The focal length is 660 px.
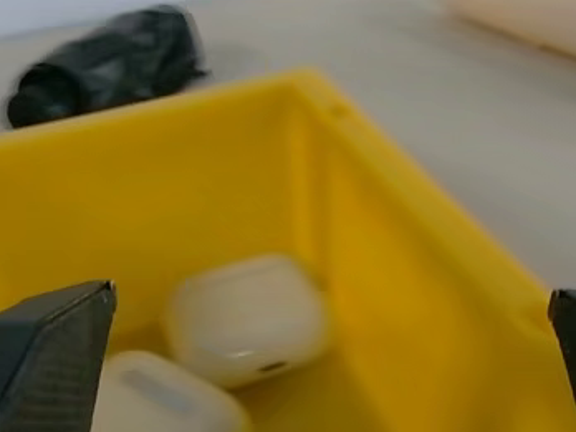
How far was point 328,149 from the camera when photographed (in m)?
0.196

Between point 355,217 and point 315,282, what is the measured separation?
39 mm

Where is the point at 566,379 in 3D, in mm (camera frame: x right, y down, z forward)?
(46, 27, 105)

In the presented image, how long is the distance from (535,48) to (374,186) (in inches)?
11.05

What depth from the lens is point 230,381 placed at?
19.2cm

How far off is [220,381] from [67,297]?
0.360 feet

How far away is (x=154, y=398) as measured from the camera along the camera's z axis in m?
0.174

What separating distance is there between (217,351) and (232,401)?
0.018 m

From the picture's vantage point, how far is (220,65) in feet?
1.367

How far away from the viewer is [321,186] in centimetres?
20.5

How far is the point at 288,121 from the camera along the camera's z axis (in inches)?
8.28

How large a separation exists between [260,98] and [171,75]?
0.189 m

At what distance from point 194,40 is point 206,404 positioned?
0.278 meters

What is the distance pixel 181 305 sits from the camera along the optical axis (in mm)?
209

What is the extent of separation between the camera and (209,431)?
16.6 centimetres

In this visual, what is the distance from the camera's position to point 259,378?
0.646 ft

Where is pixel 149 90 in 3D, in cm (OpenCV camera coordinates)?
(-7.6, -6.9, 36.4)

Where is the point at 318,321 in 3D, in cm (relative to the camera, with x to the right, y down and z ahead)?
(0.9, 3.3, 20.2)
